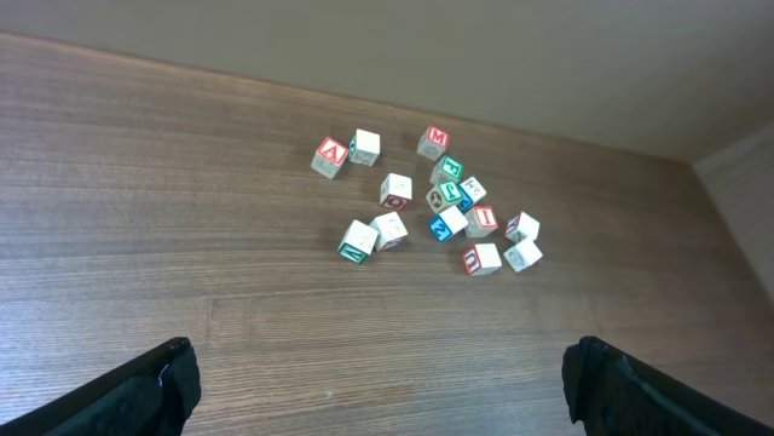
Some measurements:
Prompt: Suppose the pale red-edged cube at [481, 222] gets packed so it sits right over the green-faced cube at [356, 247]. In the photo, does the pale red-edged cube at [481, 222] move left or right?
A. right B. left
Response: B

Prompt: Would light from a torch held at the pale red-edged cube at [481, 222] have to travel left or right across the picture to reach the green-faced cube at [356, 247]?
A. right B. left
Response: B

